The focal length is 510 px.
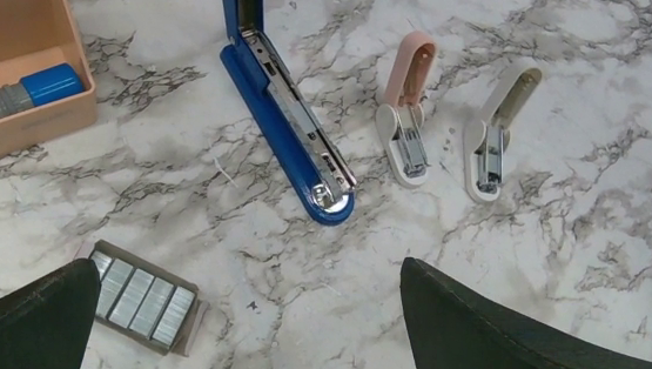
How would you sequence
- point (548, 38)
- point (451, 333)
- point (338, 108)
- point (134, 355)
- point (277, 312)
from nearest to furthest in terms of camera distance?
point (451, 333), point (134, 355), point (277, 312), point (338, 108), point (548, 38)

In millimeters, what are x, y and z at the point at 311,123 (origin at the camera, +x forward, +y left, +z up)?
(352, 11, 41)

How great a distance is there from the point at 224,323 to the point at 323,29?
247mm

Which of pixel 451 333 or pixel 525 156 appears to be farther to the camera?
pixel 525 156

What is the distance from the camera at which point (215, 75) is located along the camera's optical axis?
1.214ft

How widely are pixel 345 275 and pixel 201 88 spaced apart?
0.168 meters

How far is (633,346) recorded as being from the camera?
43.5 cm

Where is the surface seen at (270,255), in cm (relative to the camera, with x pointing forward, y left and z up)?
(34.0, 3.8, -4.8)

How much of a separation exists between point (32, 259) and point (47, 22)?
14.5 cm

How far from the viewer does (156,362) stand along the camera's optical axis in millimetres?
291

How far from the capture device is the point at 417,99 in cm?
39.6

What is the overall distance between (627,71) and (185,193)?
0.472 metres

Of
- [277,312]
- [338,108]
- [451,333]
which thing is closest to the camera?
[451,333]

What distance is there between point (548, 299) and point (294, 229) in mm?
216

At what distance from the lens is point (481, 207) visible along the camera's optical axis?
1.387 ft

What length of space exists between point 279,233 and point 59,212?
142 millimetres

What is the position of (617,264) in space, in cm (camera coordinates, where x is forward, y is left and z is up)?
(45.9, -24.8, -7.0)

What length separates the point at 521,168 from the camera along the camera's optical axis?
1.488 ft

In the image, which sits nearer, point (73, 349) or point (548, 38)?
point (73, 349)

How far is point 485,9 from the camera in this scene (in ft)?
1.653

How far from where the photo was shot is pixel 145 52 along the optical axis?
13.96 inches

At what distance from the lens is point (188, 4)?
38.2cm
